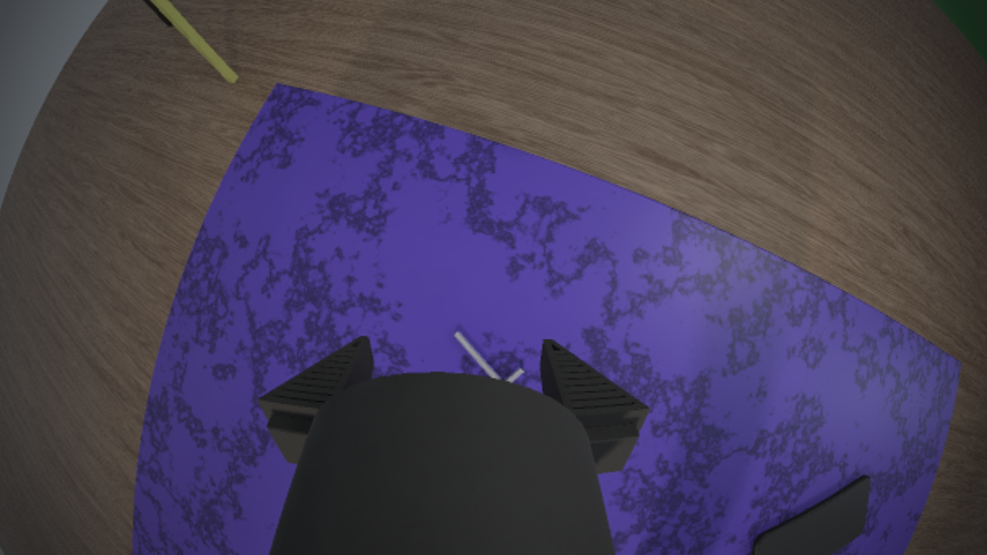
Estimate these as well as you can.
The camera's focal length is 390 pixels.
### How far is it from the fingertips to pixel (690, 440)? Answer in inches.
8 in.

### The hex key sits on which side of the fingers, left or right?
Right.

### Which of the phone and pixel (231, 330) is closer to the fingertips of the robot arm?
Pixel (231, 330).

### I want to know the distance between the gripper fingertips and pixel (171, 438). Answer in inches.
12 in.

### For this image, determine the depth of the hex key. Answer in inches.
10 in.

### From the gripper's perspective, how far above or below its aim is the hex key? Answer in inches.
Down: 3 in.

